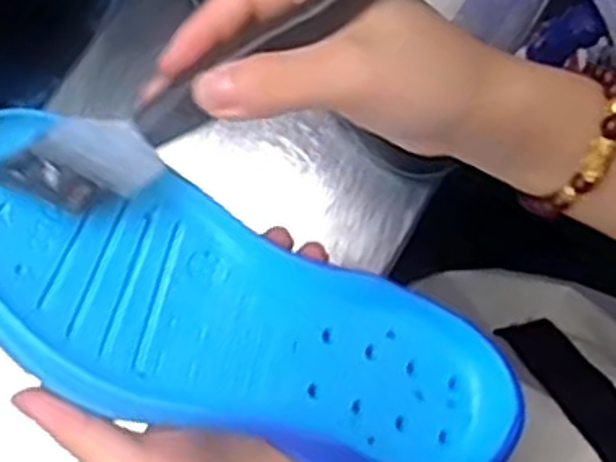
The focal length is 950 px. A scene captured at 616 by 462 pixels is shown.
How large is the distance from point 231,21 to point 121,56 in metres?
0.32

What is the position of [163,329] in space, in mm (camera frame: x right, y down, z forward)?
(-52, 35, 345)

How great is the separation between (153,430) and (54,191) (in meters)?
0.09

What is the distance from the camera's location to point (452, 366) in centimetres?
38.6

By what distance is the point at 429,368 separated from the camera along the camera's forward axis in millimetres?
385

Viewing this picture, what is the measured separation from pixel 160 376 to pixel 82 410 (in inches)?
1.14

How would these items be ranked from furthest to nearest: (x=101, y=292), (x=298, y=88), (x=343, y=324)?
1. (x=343, y=324)
2. (x=101, y=292)
3. (x=298, y=88)

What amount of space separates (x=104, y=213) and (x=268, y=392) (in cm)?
8.9

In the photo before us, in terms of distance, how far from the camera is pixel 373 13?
310 mm

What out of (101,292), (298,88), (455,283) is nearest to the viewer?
(298,88)

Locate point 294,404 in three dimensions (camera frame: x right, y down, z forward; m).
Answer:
(-0.005, 0.063, 0.356)

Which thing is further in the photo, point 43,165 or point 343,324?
point 343,324

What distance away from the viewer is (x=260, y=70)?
30.5 cm

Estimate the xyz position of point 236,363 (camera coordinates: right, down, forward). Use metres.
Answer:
(-0.026, 0.048, 0.351)

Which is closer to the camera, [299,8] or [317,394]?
[299,8]

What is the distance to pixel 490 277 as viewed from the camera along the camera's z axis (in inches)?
23.56

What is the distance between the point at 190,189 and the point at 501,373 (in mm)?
138

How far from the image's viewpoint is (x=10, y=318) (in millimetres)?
313

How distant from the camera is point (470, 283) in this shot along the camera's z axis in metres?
0.60

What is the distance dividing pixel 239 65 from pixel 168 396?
0.12 meters

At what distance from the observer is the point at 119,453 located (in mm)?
335

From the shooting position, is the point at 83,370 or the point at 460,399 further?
the point at 460,399

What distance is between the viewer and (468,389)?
1.258 ft
